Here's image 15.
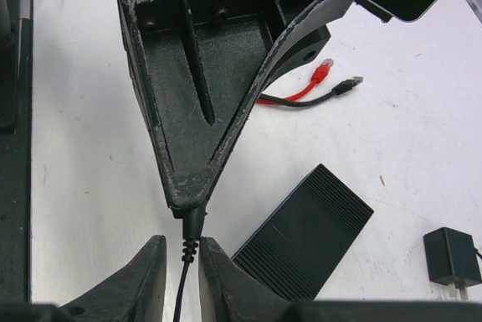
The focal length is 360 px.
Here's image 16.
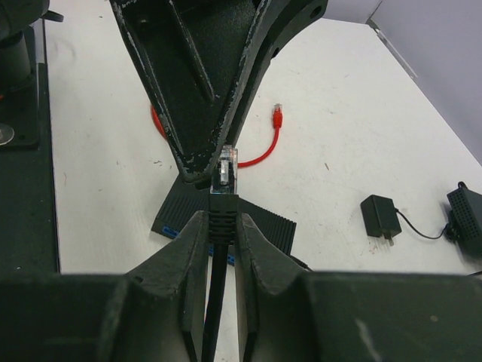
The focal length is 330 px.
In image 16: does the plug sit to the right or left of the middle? right
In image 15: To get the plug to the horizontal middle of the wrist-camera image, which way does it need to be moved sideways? left
